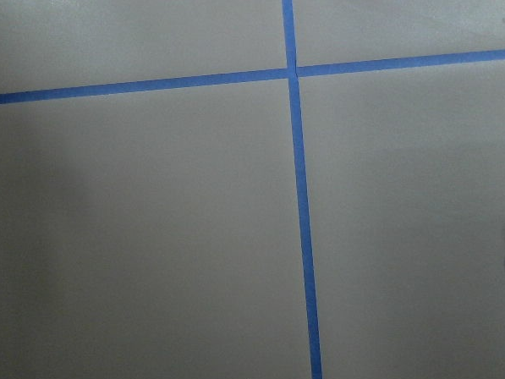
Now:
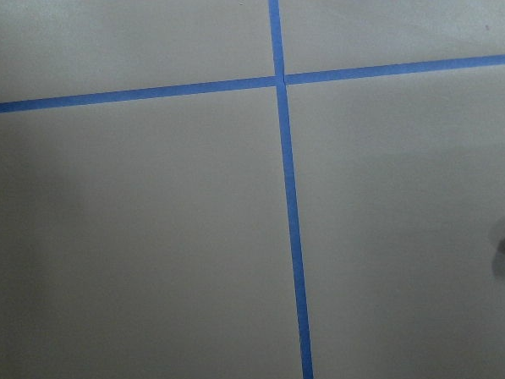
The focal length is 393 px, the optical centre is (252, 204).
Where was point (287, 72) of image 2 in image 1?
[299, 64]
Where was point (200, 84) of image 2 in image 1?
[212, 75]
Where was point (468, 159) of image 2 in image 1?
[481, 154]
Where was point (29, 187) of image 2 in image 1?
[38, 178]
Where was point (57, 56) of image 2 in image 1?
[68, 46]
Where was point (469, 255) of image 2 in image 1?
[482, 251]
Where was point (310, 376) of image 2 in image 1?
[319, 371]
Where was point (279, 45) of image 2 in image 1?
[292, 36]
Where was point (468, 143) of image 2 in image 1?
[482, 138]
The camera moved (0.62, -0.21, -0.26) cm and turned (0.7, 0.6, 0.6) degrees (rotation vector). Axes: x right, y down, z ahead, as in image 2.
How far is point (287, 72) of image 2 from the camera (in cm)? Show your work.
Same point in image 1: (299, 64)
Lens distortion: small
Without the rotation = (299, 64) rotated by (-0.7, -0.6, -0.6) degrees = (293, 69)
Shift in x = 293 − 287 = 6 px, too small to triangulate
Estimated depth ≈ 38.1 cm
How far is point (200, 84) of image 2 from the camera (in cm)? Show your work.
Same point in image 1: (212, 75)
Lens distortion: small
Without the rotation = (212, 75) rotated by (-0.7, -0.6, -0.6) degrees = (207, 81)
Shift in x = 207 − 200 = 7 px, too small to triangulate
Estimated depth ≈ 38.2 cm
